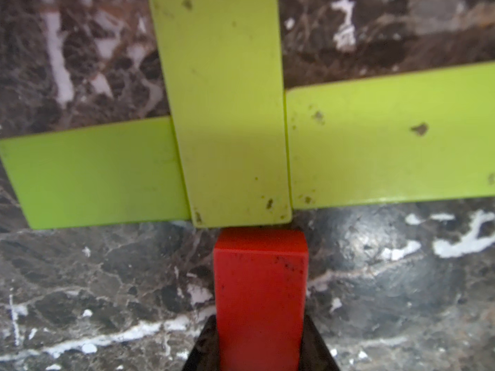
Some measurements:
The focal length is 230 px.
Q1. For the fingers to point straight at the red block seen at [261, 259], how much horizontal and vertical travel is needed? Roughly is fine. Tell me briefly.
A1. Correction is 0.00 m to the right and 0.04 m up.

